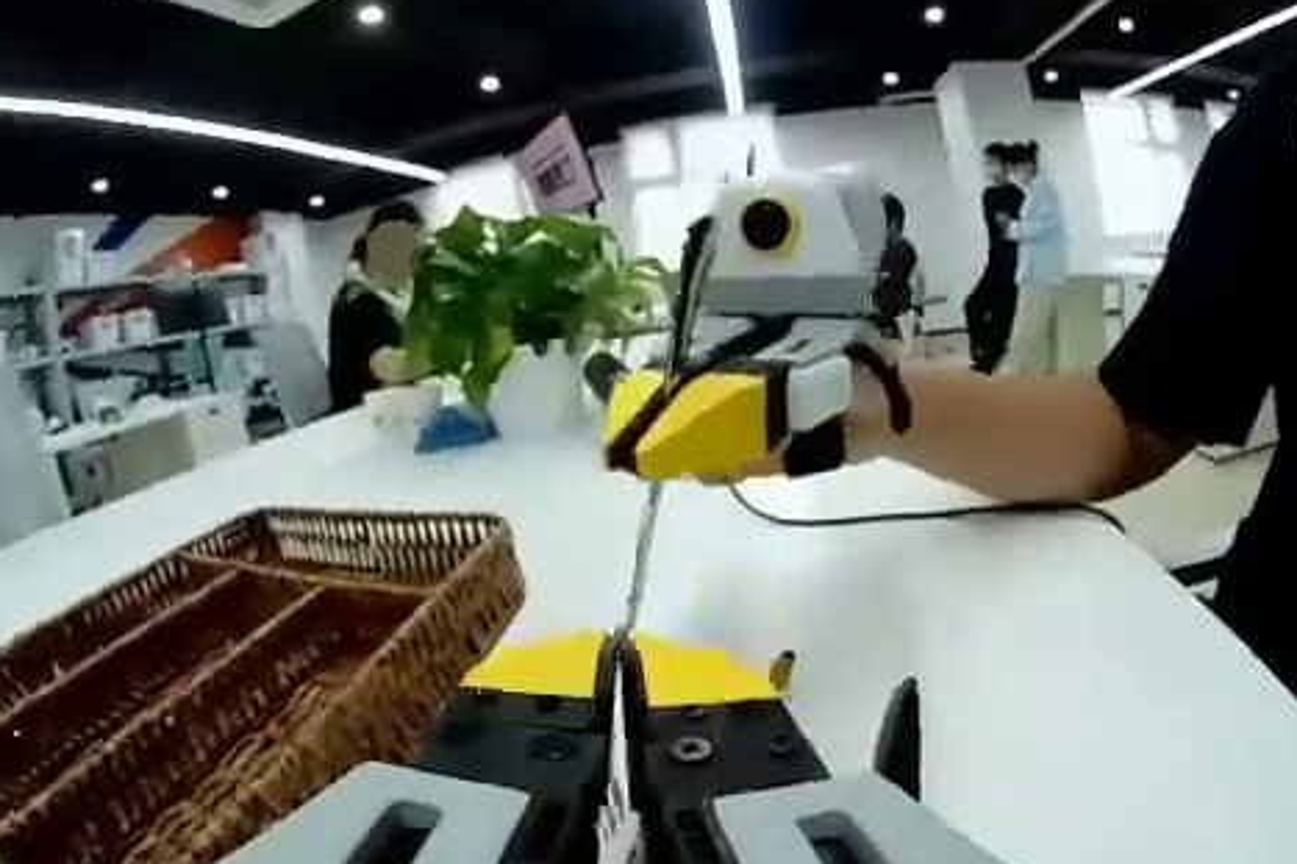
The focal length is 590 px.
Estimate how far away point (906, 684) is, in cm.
19.7
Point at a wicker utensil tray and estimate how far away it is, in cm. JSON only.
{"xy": [206, 676], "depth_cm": 18.5}
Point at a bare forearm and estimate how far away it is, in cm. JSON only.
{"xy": [1026, 440], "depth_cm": 29.8}
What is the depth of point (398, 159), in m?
4.712
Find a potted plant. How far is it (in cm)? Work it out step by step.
Position in the image: (515, 295)
Endpoints: (461, 382), (589, 221)
Span in the image = sqrt((589 - 461)^2 + (382 - 221)^2) = 206 px
Physical span: about 25.2 cm
Distance = focal length * physical span / span in the image = 590 * 25.2 / 206 = 72.2 cm
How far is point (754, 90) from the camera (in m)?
4.712
